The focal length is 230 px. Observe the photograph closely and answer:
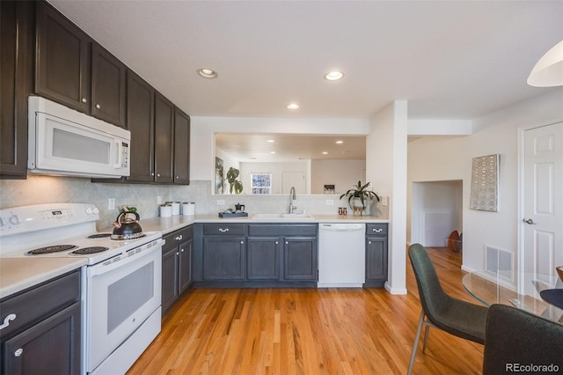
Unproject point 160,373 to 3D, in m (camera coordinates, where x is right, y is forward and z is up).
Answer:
(-0.83, 1.59, -1.27)

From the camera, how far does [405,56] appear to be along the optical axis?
185 cm

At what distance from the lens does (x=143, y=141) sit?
2316 millimetres

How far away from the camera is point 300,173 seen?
8789 mm

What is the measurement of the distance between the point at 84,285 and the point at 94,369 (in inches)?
19.6

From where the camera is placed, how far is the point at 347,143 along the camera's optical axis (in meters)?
5.34

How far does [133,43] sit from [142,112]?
70 centimetres

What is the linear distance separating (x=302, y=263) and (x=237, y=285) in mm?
887

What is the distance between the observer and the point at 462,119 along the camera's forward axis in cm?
352

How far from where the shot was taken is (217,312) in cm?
237

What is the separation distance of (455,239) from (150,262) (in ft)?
18.0

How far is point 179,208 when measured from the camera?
3.36 meters

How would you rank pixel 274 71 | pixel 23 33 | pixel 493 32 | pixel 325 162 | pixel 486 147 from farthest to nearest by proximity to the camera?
pixel 325 162 > pixel 486 147 > pixel 274 71 > pixel 493 32 > pixel 23 33

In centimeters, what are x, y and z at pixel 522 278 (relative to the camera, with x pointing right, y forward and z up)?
(172, 166, -65)

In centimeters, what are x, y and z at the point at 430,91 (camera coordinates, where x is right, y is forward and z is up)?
(160, 250, 104)

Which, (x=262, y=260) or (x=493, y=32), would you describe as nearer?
(x=493, y=32)

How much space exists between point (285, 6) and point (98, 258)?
70.3 inches

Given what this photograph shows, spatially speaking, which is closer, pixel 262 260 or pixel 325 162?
pixel 262 260

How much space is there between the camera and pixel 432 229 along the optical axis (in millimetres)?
5148

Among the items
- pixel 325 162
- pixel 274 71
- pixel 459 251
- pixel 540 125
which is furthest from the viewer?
pixel 325 162

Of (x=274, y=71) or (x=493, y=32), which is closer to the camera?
(x=493, y=32)

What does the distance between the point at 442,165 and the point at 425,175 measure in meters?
0.49

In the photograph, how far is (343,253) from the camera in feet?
9.66
